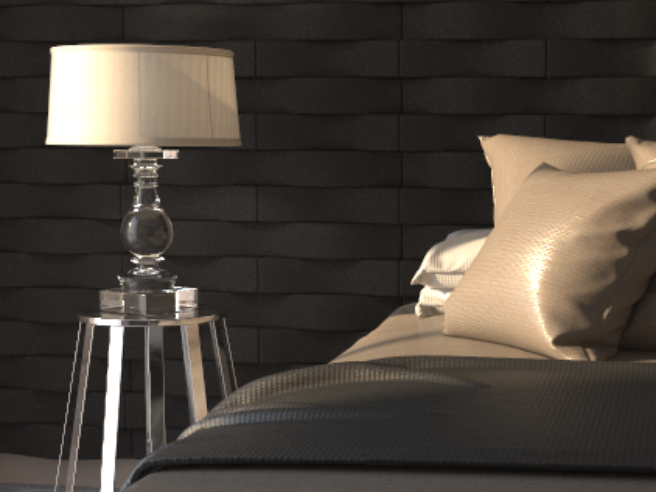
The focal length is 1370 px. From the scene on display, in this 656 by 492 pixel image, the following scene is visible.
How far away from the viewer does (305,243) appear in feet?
12.5

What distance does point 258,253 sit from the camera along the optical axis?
12.8ft

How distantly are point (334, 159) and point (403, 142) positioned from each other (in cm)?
20

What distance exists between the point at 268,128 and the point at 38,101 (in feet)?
2.21

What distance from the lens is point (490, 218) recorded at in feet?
12.2

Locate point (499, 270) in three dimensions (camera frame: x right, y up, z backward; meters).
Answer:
(0.34, -0.05, -2.66)

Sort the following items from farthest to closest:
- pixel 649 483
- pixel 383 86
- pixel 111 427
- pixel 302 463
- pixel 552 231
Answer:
pixel 383 86 > pixel 111 427 > pixel 552 231 > pixel 302 463 > pixel 649 483

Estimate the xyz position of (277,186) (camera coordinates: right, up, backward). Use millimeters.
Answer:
(-136, 166, -3853)

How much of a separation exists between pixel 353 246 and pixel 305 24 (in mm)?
619

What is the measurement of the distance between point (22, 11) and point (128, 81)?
941 mm

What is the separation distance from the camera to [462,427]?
193 cm

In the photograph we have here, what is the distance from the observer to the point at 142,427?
157 inches

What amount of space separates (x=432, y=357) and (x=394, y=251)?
4.66 ft

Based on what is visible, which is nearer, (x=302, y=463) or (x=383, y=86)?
(x=302, y=463)

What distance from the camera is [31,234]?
4022 mm

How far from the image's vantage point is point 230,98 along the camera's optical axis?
10.9 ft

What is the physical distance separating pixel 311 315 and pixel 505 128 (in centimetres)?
75

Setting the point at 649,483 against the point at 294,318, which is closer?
the point at 649,483

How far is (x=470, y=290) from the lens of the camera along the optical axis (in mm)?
2730

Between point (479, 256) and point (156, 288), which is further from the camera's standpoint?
point (156, 288)

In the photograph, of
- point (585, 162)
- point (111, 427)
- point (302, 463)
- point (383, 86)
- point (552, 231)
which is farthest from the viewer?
point (383, 86)

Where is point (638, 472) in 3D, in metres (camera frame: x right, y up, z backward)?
(0.41, -0.30, -1.76)

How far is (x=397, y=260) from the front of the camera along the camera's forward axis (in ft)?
12.3
